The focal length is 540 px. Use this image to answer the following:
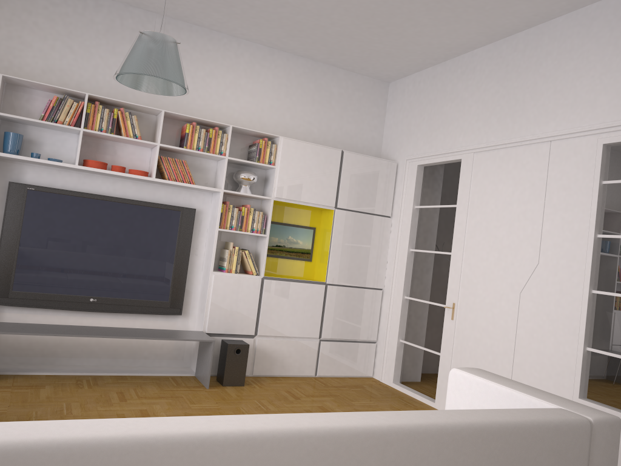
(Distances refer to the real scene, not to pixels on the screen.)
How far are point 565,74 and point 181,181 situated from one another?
3494mm

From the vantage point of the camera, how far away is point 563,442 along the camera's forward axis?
75.7 inches

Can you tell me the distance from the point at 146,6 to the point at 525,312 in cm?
447

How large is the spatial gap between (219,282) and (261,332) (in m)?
0.69

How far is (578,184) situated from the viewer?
13.3 feet

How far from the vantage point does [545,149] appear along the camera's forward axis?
4376 millimetres

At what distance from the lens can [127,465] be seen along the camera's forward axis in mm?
1264

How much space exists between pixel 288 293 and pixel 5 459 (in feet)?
14.7

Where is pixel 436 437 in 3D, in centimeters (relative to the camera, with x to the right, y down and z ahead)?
(39, 67, 167)

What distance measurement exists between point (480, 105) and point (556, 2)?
1141 mm

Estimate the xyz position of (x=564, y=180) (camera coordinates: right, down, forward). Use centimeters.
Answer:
(197, -32, 417)

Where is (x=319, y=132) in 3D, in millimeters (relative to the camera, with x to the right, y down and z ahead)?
(108, -1027, 6200)

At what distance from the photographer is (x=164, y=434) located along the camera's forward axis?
1.32m

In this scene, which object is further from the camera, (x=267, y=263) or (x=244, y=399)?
(x=267, y=263)

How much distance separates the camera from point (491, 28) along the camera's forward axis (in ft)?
15.8

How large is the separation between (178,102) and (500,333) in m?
3.78

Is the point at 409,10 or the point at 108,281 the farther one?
the point at 108,281

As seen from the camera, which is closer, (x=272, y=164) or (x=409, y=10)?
(x=409, y=10)

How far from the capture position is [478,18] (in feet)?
15.2

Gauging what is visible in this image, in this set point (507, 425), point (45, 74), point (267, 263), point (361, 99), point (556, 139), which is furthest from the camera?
point (361, 99)

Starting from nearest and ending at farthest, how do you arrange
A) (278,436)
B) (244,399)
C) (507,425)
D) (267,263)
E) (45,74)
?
(278,436) → (507,425) → (244,399) → (45,74) → (267,263)

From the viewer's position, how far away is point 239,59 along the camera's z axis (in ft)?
18.9

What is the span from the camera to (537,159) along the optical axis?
443cm
